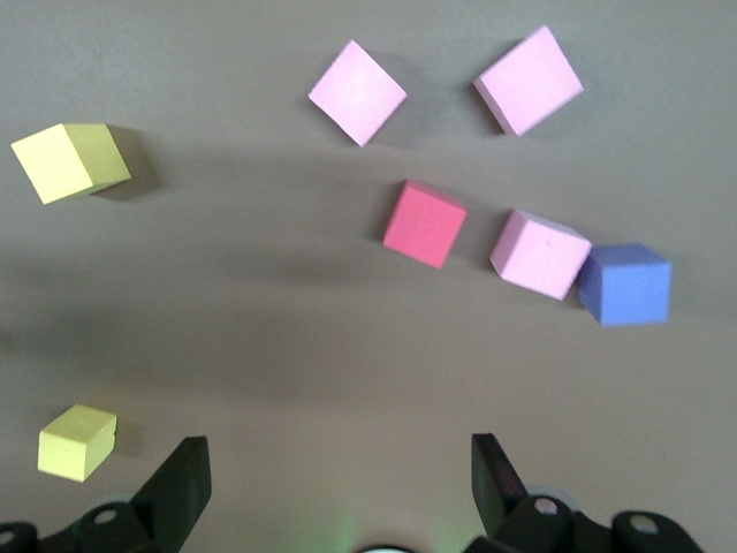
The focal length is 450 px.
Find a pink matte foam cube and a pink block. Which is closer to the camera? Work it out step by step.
Pink matte foam cube: pixel (533, 81), depth ≈ 36.3 cm
Pink block: pixel (426, 221), depth ≈ 41.4 cm
Comparison: 36.3 < 41.4
Answer: pink matte foam cube
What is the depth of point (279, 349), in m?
0.537
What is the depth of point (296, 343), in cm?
53.2
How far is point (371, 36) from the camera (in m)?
0.414
